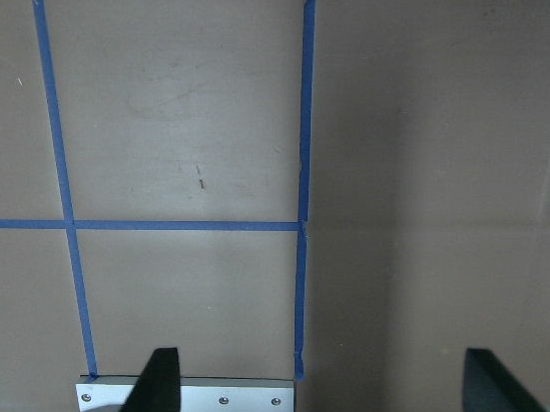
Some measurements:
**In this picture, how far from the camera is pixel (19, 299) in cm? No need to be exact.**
53

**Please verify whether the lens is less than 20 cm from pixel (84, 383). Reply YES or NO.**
NO.

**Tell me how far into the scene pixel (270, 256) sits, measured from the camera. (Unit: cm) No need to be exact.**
50

